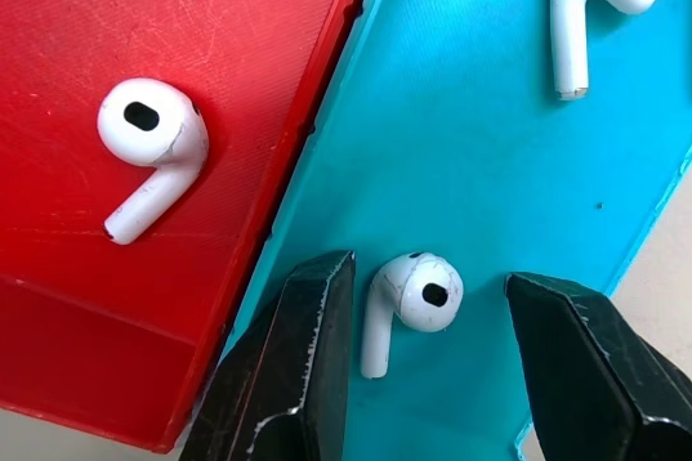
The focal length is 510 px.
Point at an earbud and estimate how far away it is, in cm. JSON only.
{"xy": [150, 124], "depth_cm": 8.2}
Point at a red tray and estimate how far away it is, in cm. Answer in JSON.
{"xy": [107, 331], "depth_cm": 9.9}
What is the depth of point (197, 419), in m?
0.06
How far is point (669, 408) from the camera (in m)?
0.06
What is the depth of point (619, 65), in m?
0.10
